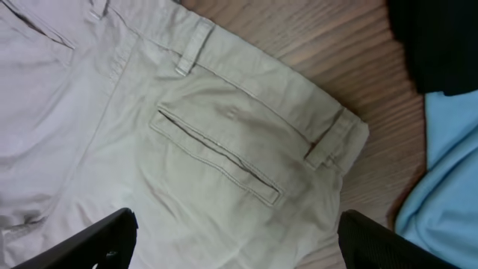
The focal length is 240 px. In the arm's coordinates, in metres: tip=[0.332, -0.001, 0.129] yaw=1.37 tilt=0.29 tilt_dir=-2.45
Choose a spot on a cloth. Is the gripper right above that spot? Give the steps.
Cloth: at (163, 124)
Where the gripper would land: (272, 135)
Offset right in the picture ≈ -0.114 m
Offset up in the picture ≈ 0.003 m
Picture right, in the arm's axes = (cos(yaw), sin(yaw)) = (cos(1.37), sin(1.37)) = (0.199, 0.980)
Picture up, in the arm's axes = (-sin(yaw), cos(yaw)) = (-0.980, 0.199)
Move = offset right × picture right + offset up × picture up = -0.114 × (0.199, 0.980) + 0.003 × (-0.980, 0.199) = (-0.026, -0.111) m
New position = tip + move = (0.332, -0.001) + (-0.026, -0.111) = (0.306, -0.112) m
Length of the move = √((-0.026)² + (-0.111)²) = 0.114 m
Lined up (within 0.02 m)? 0.114 ≥ 0.02, so no
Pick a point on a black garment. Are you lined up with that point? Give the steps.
Black garment: at (434, 25)
Where the gripper would land: (272, 135)
Offset right in the picture ≈ 0.106 m
Offset up in the picture ≈ 0.088 m
Picture right, in the arm's axes = (cos(yaw), sin(yaw)) = (cos(1.37), sin(1.37)) = (0.199, 0.980)
Picture up, in the arm's axes = (-sin(yaw), cos(yaw)) = (-0.980, 0.199)
Move = offset right × picture right + offset up × picture up = 0.106 × (0.199, 0.980) + 0.088 × (-0.980, 0.199) = (-0.065, 0.121) m
New position = tip + move = (0.332, -0.001) + (-0.065, 0.121) = (0.267, 0.120) m
Length of the move = √((-0.065)² + 0.121²) = 0.137 m
Lined up (within 0.02 m)? 0.137 ≥ 0.02, so no
